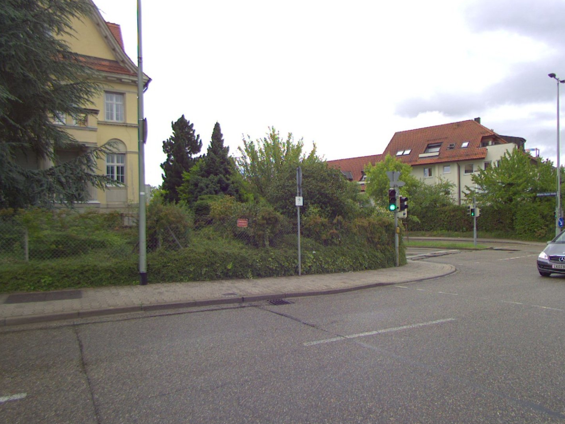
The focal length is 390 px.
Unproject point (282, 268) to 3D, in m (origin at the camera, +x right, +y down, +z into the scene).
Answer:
(0.01, 1.56, 11.13)

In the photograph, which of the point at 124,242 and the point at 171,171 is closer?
the point at 124,242

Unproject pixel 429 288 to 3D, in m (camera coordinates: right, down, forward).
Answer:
(3.63, 1.80, 9.46)

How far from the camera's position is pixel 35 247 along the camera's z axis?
931cm

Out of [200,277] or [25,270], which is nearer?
[25,270]

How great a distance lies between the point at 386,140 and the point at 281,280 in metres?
51.5

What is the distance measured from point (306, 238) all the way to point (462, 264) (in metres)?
7.70

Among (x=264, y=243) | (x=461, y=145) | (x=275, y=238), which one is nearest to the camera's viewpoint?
(x=264, y=243)

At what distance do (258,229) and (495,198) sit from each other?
117ft

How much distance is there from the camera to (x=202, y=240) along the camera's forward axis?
1196 cm

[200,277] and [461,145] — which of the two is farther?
[461,145]

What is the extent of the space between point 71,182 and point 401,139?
50.7 metres

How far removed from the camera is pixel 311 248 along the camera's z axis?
12.2 meters

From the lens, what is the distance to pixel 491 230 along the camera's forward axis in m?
37.6

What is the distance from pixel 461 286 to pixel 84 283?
29.3ft

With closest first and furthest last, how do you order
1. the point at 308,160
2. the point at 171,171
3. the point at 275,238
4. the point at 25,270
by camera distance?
1. the point at 25,270
2. the point at 275,238
3. the point at 308,160
4. the point at 171,171

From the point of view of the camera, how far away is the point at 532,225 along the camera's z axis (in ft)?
114

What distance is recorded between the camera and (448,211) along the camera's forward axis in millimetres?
41030

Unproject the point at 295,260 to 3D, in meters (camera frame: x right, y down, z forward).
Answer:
(0.37, 1.35, 11.28)

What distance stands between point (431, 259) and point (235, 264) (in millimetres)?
11333

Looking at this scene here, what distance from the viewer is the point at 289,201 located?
45.5ft

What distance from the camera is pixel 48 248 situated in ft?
31.8

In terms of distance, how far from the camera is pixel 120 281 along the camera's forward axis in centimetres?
890
